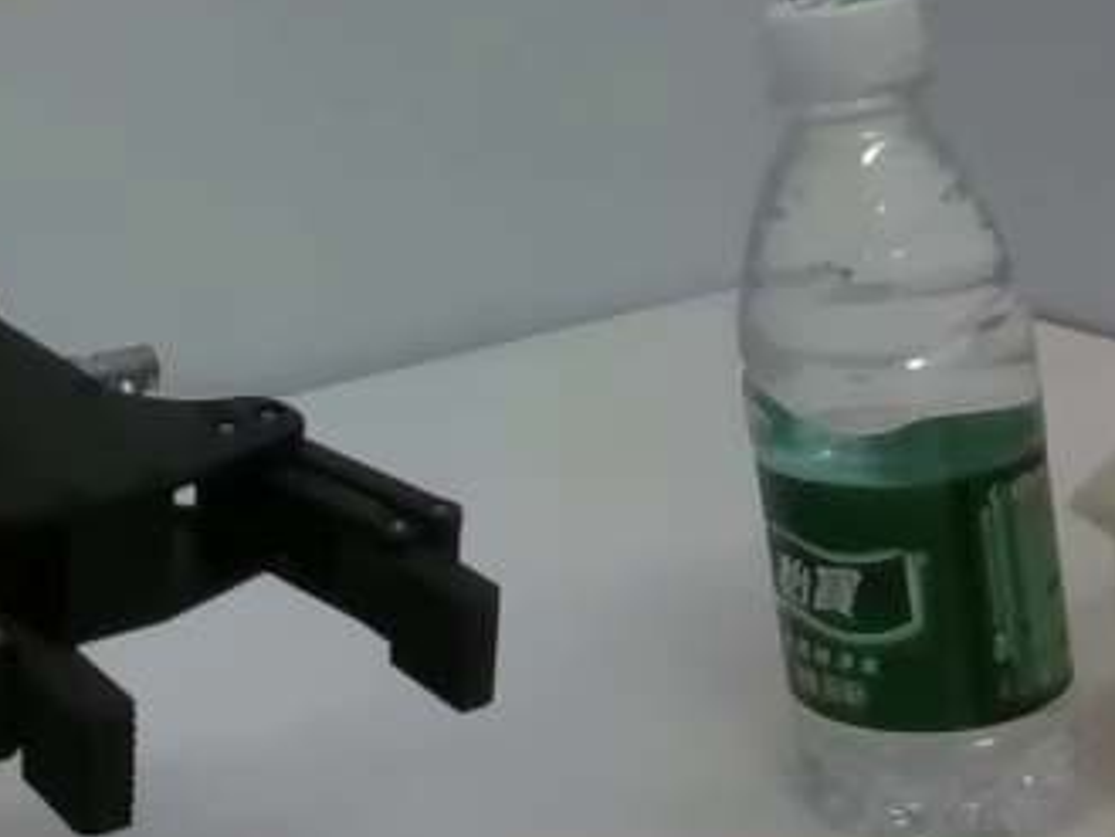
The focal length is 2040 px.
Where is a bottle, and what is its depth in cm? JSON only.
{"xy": [886, 327], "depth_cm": 41.5}
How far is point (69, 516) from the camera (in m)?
0.32
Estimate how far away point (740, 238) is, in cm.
93.7
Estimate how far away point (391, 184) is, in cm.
88.9
